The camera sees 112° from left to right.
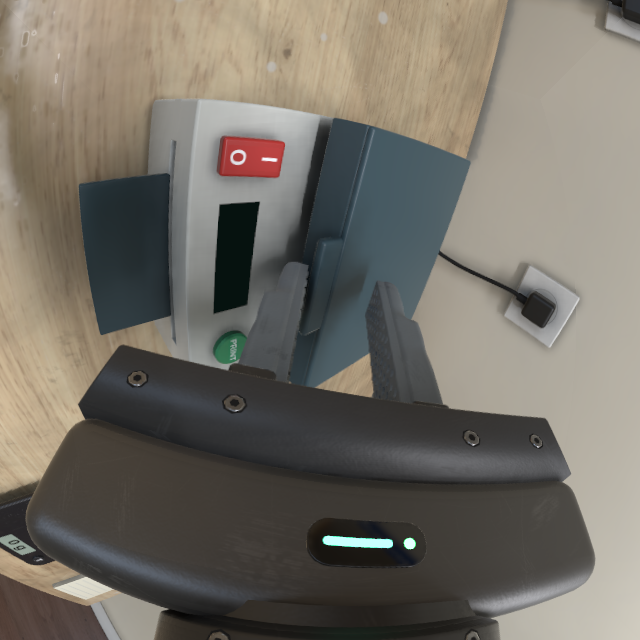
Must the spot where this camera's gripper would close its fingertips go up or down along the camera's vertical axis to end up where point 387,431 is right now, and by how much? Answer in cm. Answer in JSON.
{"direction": "down", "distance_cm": 3.6}

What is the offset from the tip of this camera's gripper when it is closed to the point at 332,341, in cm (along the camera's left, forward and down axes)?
(0.2, 2.9, 2.6)

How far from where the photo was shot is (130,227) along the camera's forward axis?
128 millimetres

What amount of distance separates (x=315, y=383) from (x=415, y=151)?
14.2 centimetres

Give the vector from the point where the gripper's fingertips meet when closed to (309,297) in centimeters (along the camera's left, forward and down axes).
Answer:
(1.3, -0.6, 0.4)

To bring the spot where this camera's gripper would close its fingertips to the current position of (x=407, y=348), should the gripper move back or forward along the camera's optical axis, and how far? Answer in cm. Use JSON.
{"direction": "back", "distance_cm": 4.5}

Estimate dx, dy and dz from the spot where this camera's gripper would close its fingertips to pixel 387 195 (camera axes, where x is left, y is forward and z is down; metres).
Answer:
(-0.023, -0.010, -0.044)

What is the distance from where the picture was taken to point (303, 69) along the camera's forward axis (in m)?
0.179

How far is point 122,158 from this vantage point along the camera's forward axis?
144 mm

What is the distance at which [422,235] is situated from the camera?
0.196m

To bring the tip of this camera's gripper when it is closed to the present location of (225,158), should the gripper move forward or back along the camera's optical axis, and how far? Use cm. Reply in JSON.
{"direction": "back", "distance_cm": 4.3}

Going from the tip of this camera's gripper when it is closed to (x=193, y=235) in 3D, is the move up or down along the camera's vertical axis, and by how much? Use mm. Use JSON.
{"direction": "up", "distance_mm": 21}

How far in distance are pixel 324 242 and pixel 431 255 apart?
0.413 ft

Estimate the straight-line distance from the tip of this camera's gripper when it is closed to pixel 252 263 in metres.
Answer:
0.044

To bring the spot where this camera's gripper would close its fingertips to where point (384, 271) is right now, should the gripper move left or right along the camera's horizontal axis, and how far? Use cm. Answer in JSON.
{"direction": "right", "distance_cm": 2.8}

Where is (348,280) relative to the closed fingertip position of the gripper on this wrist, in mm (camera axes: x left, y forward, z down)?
(-5, 6, -5)

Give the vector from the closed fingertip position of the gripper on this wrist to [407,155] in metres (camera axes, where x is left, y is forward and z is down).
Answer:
(-0.032, -0.016, -0.063)

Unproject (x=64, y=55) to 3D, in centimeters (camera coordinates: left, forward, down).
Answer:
(12.6, 8.6, -13.0)

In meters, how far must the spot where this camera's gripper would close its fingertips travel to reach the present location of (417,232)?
0.074
